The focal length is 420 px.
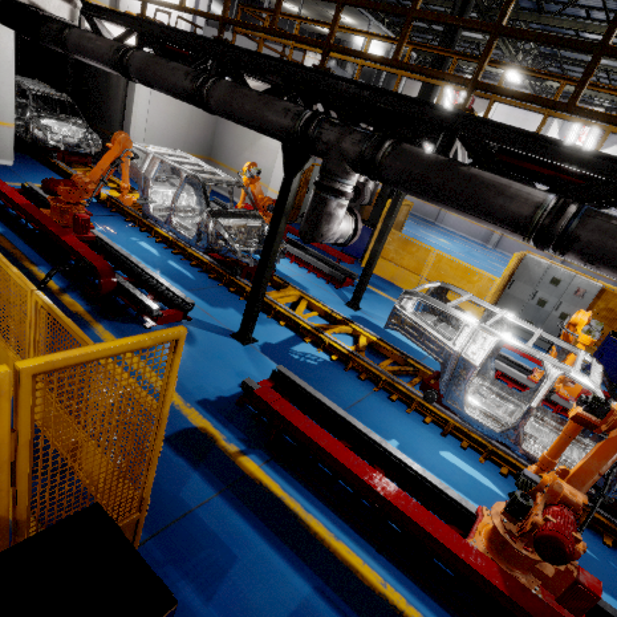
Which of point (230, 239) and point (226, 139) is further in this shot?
point (226, 139)

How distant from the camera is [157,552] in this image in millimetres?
3548

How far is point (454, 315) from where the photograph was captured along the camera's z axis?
645 cm

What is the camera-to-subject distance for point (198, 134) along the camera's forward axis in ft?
53.5

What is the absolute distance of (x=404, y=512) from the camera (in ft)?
13.5

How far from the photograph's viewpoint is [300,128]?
213 inches

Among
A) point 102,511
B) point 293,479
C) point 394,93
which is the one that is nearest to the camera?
point 102,511

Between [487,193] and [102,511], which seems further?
[487,193]

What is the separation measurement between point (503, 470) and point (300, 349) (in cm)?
377

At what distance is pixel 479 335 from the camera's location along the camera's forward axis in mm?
6259

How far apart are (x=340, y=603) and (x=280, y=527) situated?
0.88 metres

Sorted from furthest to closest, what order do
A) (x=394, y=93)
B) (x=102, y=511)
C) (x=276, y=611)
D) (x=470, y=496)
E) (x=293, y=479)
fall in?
(x=470, y=496) → (x=394, y=93) → (x=293, y=479) → (x=276, y=611) → (x=102, y=511)

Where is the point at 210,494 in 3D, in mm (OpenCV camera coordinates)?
(-1028, 1940, 4272)

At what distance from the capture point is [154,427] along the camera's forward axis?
293cm

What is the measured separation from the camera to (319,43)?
571 centimetres

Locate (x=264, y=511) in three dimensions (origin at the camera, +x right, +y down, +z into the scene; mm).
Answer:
(-464, 2133, 4305)

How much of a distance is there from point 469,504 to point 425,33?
25055 millimetres

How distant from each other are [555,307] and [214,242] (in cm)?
966

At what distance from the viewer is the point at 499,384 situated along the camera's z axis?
7.78 metres

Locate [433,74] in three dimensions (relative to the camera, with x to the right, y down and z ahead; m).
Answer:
(1.38, -2.59, 4.97)

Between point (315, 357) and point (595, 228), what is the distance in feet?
15.6

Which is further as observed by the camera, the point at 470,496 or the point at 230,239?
the point at 230,239

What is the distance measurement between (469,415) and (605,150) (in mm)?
25622
